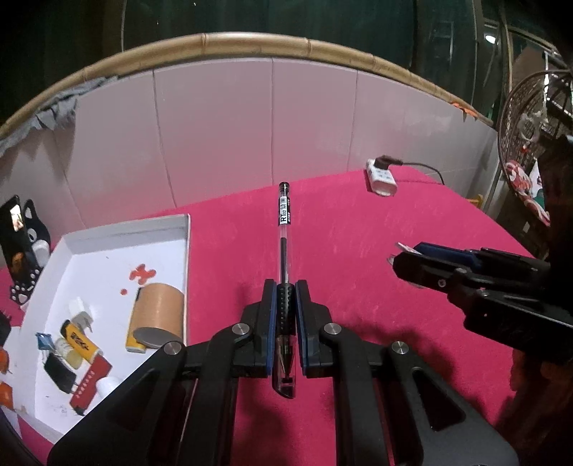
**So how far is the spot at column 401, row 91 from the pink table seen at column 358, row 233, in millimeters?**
I get 430 millimeters.

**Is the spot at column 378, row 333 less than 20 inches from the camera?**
yes

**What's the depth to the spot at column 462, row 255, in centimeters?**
12.2 centimeters, roughly.

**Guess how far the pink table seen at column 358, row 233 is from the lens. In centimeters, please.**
That's 32.4 centimeters.

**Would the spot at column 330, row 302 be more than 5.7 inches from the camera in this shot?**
yes

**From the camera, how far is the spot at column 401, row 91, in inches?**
It's 16.7 inches away.

